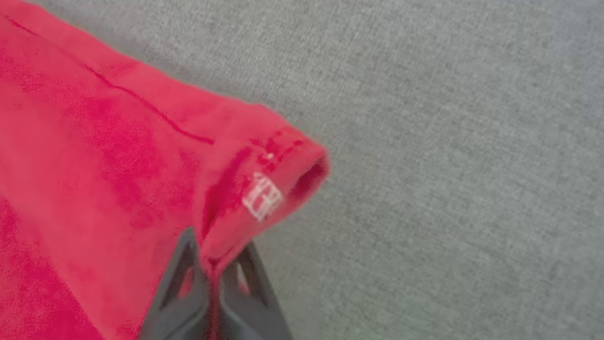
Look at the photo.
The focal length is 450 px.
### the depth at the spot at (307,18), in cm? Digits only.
19.4

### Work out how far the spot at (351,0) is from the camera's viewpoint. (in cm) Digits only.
19.9

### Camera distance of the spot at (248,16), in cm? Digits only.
19.1

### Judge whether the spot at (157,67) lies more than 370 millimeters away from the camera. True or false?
False.

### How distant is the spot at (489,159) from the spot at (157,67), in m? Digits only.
0.133

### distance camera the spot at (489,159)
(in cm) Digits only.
19.0

